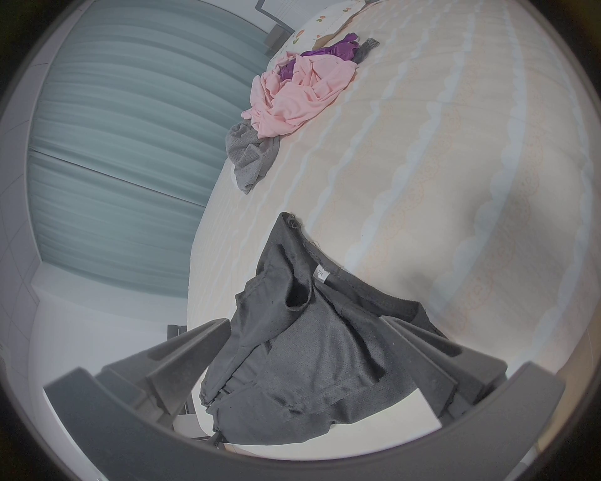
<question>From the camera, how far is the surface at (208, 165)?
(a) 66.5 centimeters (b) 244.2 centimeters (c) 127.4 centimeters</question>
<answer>c</answer>
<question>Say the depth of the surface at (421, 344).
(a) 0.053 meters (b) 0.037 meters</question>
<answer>a</answer>
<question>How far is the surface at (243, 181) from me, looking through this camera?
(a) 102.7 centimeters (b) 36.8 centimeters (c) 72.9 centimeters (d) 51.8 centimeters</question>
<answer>b</answer>
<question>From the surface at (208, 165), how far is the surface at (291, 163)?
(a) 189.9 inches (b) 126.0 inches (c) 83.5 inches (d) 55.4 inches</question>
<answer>d</answer>
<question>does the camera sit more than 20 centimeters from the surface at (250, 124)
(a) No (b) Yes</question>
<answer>b</answer>
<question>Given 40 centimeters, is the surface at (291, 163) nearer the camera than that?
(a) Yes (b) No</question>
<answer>a</answer>
